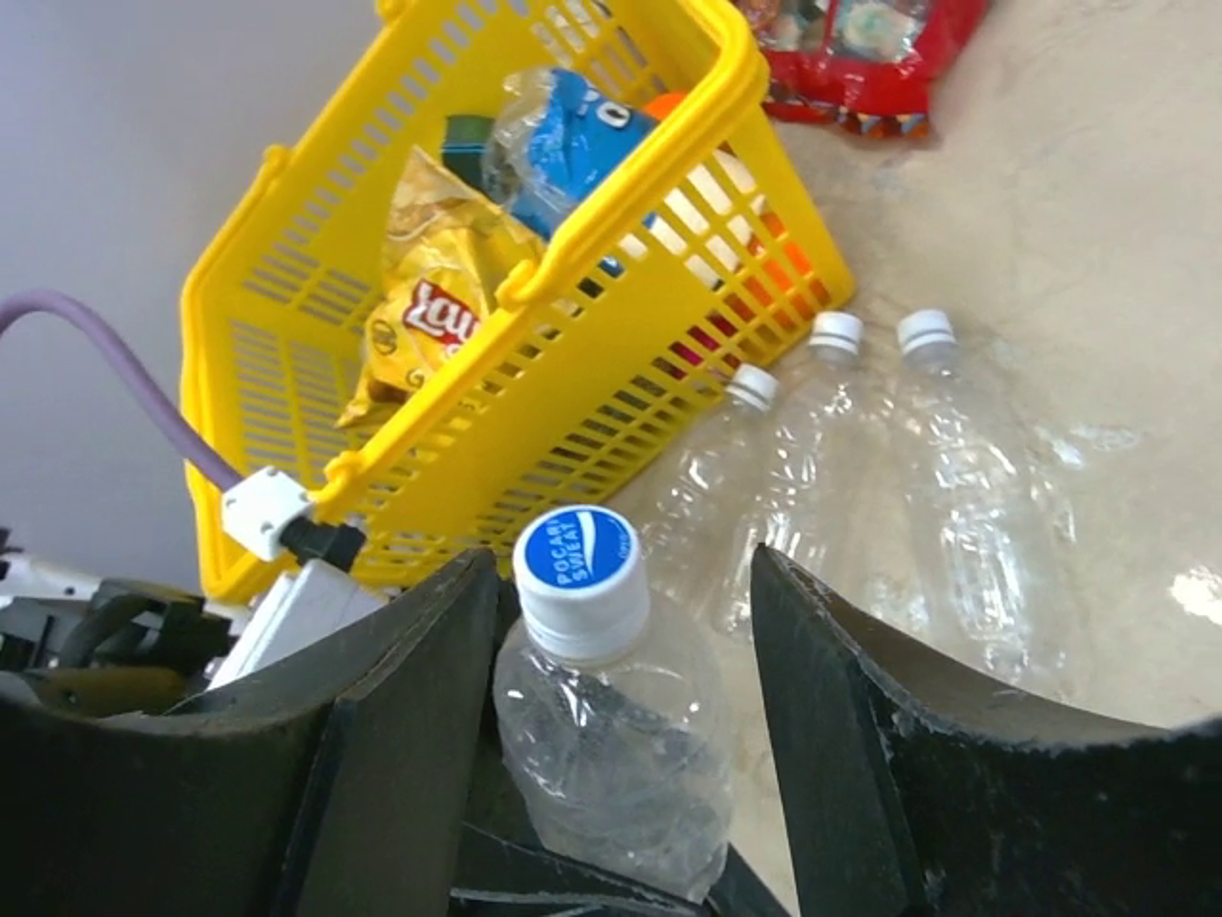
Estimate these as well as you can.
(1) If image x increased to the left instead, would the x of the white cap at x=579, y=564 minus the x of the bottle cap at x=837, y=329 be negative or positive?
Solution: Positive.
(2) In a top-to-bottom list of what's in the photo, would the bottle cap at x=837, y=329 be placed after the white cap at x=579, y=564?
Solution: No.
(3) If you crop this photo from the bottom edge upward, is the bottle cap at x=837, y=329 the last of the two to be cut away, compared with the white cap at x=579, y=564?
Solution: Yes.
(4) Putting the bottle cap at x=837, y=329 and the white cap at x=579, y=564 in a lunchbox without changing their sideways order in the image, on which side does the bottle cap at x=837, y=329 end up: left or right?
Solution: Right.
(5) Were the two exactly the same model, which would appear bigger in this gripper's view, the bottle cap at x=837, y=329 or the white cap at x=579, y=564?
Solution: The white cap.
